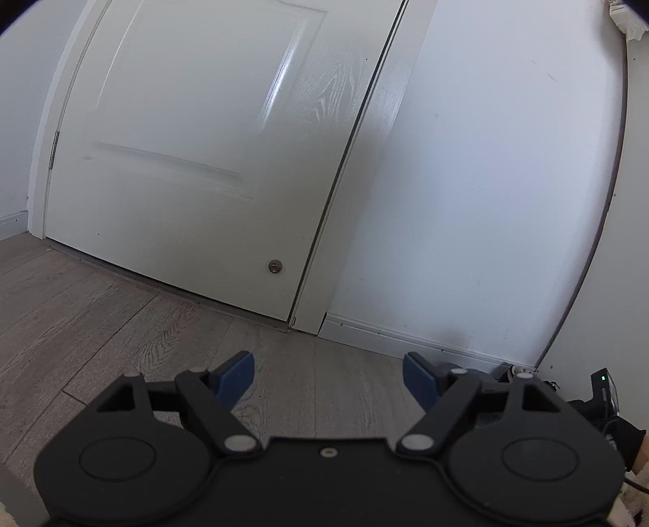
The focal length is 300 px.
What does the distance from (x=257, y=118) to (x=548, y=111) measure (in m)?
0.731

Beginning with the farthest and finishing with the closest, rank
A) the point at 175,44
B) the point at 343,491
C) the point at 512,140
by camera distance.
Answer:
the point at 512,140, the point at 175,44, the point at 343,491

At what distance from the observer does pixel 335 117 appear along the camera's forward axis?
564 millimetres

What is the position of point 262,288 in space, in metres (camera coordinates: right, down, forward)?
(-0.157, 0.018, 0.701)

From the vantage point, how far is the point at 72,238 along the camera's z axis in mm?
628

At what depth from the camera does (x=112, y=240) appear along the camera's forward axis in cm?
64.0

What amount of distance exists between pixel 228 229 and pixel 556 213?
2.786 ft

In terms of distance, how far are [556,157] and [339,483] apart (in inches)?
35.40

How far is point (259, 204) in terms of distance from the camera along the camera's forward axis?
63.1 centimetres

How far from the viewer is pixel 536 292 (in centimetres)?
73.8

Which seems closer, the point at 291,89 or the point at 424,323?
the point at 291,89

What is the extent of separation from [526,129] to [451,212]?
12.40 inches

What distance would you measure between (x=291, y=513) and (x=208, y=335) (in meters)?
0.590

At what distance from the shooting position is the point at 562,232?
678 mm

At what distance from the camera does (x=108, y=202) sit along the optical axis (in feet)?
1.987

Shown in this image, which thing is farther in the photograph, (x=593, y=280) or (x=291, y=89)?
(x=593, y=280)

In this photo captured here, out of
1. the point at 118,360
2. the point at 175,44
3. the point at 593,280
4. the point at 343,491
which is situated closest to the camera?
the point at 343,491

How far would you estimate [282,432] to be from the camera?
1.372ft

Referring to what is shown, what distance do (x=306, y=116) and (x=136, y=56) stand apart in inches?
18.58

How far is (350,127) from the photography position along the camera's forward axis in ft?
1.878

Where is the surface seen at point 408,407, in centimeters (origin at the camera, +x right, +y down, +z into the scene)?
(15.9, 25.8, 57.8)

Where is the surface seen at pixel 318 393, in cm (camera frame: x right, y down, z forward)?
(-2.2, 20.6, 53.5)
